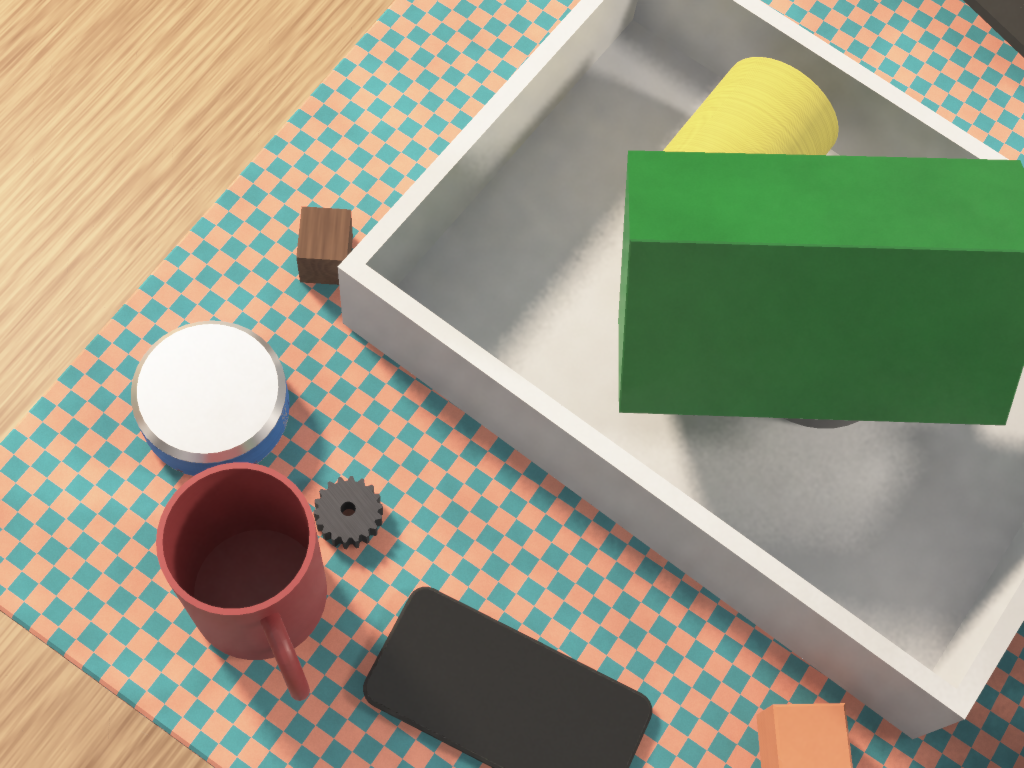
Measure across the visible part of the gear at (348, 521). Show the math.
Actual size ≈ 3.7 cm
Edges: (348, 479), (348, 546)
Size in the image = 546 - 479 = 67 px
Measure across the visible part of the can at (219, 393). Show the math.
Actual size ≈ 8.4 cm
Edges: (133, 410), (285, 381)
Size in the image = √((285 - 133)² + (410 - 381)²) = 155 px
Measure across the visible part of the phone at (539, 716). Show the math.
Actual size ≈ 14.5 cm
Edges: (386, 639), (630, 762)
Size in the image = √((630 - 386)² + (762 - 639)²) = 273 px
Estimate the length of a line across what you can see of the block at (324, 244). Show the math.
Actual size ≈ 4.5 cm
Edges: (322, 283), (327, 208)
Size in the image = √((327 - 322)² + (283 - 208)²) = 75 px
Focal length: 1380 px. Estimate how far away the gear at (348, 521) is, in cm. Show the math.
Depth = focal length · actual size / size in the image = 1380 · 3.7 / 67 = 76.2 cm
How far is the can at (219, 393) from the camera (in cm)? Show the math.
Depth = focal length · actual size / size in the image = 1380 · 8.4 / 155 = 74.8 cm
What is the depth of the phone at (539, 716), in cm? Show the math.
Depth = focal length · actual size / size in the image = 1380 · 14.5 / 273 = 73.3 cm
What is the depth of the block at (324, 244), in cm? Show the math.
Depth = focal length · actual size / size in the image = 1380 · 4.5 / 75 = 82.8 cm
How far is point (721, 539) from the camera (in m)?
0.711
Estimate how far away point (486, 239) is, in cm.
84.6
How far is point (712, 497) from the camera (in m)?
0.795
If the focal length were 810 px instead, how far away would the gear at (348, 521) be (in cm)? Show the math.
Depth = focal length · actual size / size in the image = 810 · 3.7 / 67 = 44.7 cm
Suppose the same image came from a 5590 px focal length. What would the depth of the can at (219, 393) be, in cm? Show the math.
Depth = focal length · actual size / size in the image = 5590 · 8.4 / 155 = 302.9 cm
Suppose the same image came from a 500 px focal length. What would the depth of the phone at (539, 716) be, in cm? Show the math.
Depth = focal length · actual size / size in the image = 500 · 14.5 / 273 = 26.6 cm
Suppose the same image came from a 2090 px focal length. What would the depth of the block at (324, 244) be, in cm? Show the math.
Depth = focal length · actual size / size in the image = 2090 · 4.5 / 75 = 125.4 cm
